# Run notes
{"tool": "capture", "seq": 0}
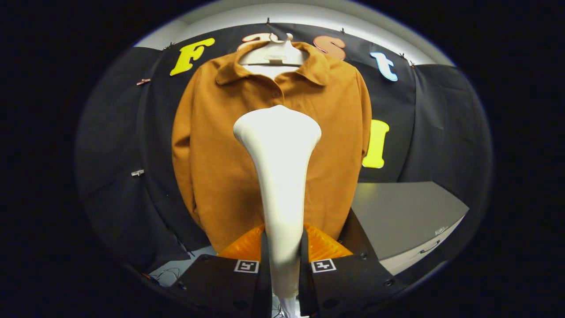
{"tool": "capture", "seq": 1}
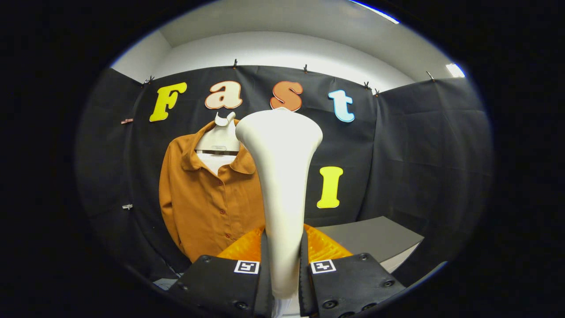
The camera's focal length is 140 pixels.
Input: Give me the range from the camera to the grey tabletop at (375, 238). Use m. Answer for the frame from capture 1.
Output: The grey tabletop at (375, 238) sits about 0.40 metres away.
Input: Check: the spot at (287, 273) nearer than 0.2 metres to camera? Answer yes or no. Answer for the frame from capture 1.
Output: Yes
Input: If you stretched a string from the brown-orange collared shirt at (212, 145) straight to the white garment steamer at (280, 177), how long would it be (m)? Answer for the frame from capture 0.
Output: I get 0.21 metres.
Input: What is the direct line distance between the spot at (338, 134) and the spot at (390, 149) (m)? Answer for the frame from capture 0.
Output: It comes to 0.69 metres.
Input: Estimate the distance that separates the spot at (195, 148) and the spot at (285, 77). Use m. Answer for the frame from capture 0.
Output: Close to 0.24 metres.
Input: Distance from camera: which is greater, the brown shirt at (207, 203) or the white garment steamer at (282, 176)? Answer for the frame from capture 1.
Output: I think the brown shirt.
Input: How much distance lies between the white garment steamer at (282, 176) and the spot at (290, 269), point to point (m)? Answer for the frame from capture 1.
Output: Roughly 0.10 metres.
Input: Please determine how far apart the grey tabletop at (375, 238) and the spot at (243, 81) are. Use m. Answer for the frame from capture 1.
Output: Somewhere around 1.19 metres.
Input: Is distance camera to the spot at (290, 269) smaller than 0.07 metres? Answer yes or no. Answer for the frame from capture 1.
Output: No
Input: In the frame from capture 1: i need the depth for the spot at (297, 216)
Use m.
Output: Estimated at 0.11 metres.
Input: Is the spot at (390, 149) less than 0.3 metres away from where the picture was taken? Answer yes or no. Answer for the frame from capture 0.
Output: No
